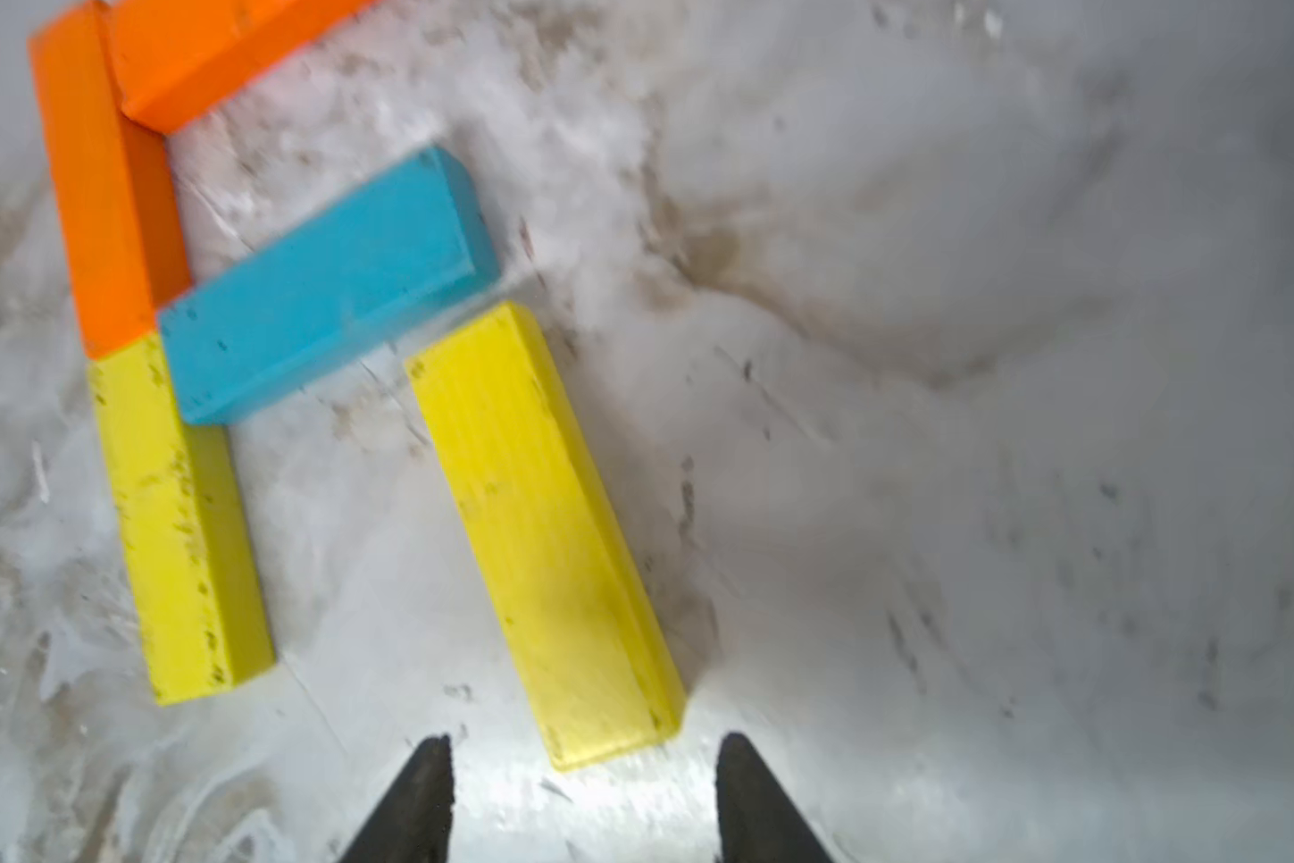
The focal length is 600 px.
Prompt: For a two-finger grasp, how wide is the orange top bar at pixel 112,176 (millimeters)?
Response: 32 mm

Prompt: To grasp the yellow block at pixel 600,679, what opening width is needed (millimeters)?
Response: 31 mm

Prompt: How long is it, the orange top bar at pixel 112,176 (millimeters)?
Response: 88 mm

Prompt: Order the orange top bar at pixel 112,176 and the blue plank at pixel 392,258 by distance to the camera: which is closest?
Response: The blue plank

